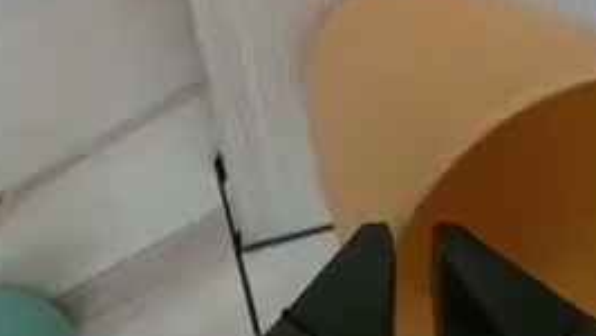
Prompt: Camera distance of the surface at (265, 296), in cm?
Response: Somewhere near 30 centimetres.

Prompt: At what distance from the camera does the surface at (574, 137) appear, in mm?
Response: It's 160 millimetres away.

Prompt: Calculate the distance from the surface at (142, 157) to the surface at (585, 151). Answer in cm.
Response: The distance is about 15 centimetres.

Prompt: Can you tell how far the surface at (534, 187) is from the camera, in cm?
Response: Roughly 17 centimetres from the viewpoint.

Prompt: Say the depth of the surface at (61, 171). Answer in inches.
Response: It's 10 inches away.

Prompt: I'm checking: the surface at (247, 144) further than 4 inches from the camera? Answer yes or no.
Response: yes

